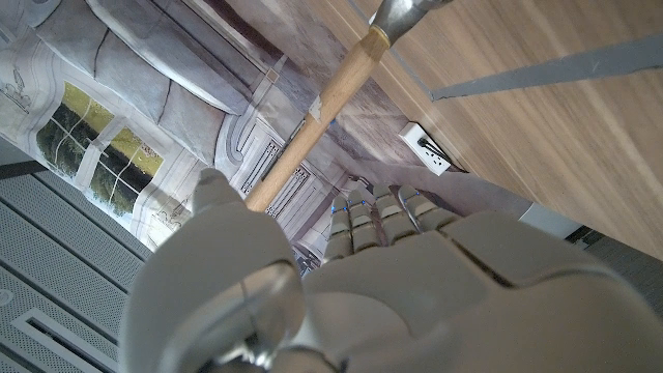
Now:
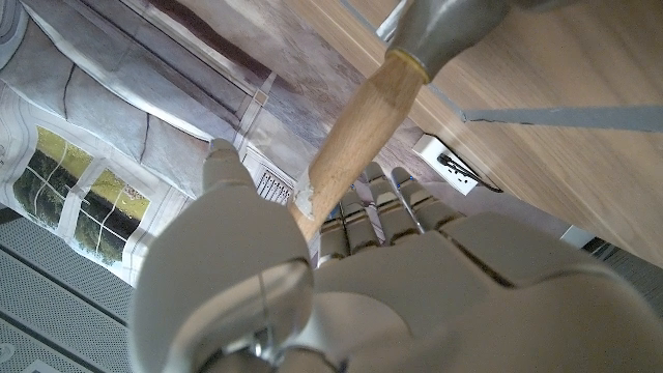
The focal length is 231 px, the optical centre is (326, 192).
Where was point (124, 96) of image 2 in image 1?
[151, 62]
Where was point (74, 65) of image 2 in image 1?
[108, 30]
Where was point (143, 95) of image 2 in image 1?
[168, 63]
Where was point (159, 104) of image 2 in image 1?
[181, 72]
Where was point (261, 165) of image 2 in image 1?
[267, 135]
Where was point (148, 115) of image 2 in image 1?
[171, 81]
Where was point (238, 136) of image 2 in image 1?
[250, 107]
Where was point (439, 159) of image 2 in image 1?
[419, 141]
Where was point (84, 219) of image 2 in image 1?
[101, 170]
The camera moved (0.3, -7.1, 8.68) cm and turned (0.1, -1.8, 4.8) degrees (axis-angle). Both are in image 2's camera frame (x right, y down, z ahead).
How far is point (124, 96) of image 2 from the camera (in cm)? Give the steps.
Same point in image 1: (151, 62)
Lens distortion: small, but non-square pixels can throw off triangulation
Estimated depth ≈ 53.6 cm
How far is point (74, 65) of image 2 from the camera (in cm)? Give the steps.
Same point in image 1: (108, 30)
Lens distortion: small, but non-square pixels can throw off triangulation
Estimated depth ≈ 53.7 cm
